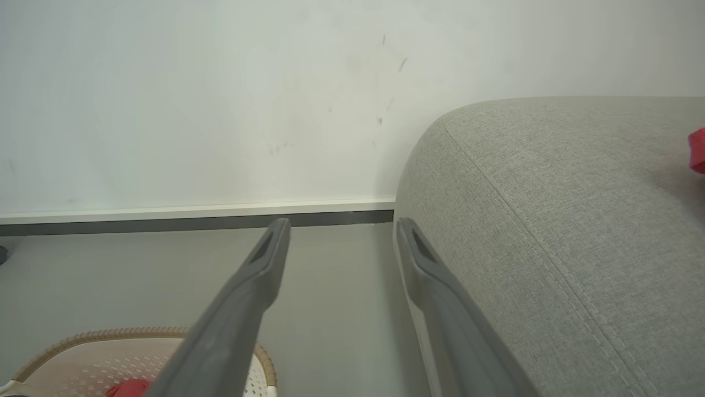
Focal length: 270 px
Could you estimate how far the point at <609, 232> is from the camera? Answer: ~15.2 centimeters.
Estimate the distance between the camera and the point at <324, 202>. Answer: ~57.2 centimeters.
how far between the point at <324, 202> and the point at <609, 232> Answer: ~47.3 centimeters.
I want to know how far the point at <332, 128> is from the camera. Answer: ~47.5 centimeters.
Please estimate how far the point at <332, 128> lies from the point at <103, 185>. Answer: ~49.5 centimeters.
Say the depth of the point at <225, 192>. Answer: ~55.3 centimeters.
